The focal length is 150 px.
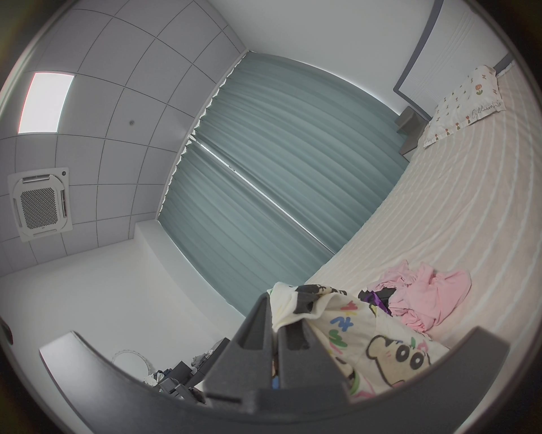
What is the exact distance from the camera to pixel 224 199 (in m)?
1.819

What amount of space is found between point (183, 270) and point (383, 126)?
324.1cm

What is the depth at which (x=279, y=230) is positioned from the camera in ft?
5.339

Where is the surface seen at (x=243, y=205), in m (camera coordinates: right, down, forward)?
(-0.324, -0.149, 1.735)

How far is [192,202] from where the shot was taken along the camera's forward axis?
202.3 centimetres

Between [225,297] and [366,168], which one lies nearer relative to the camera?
[366,168]

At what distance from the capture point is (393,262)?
480 mm

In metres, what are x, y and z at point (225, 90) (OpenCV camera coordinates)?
(-0.654, -1.820, 1.624)

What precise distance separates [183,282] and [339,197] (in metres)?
2.365

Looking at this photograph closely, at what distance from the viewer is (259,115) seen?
4.983 feet

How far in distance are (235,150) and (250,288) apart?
5.969 ft

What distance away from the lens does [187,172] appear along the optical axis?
2000mm

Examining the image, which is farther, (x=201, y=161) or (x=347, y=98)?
(x=201, y=161)

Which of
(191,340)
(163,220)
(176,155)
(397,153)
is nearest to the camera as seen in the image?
(397,153)

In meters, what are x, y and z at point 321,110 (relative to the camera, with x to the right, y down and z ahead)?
(0.545, -1.142, 1.302)

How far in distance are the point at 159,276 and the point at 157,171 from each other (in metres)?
1.652

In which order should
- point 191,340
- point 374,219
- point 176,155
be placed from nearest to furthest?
point 374,219 → point 191,340 → point 176,155

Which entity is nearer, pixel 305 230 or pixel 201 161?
pixel 305 230

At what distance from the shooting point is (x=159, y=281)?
1889mm

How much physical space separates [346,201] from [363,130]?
77.8cm

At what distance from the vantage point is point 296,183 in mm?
1502

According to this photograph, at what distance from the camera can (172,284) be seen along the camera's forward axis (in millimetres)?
1816

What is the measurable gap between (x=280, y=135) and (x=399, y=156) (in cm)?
128.3
